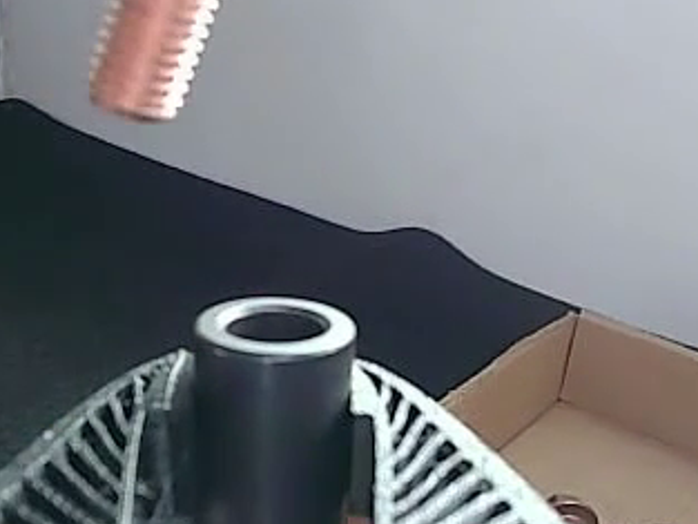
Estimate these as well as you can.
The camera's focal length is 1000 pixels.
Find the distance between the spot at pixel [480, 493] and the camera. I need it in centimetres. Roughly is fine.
Close to 10 centimetres.
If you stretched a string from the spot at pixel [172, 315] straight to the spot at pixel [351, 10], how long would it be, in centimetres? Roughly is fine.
roughly 20 centimetres
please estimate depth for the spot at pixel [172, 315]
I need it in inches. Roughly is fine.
I'd say 18 inches.
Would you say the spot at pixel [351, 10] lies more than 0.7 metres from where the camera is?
No.
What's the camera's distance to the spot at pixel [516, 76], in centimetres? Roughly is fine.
It's 50 centimetres away.
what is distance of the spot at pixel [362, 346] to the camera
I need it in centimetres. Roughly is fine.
The camera is 46 centimetres from the spot at pixel [362, 346].
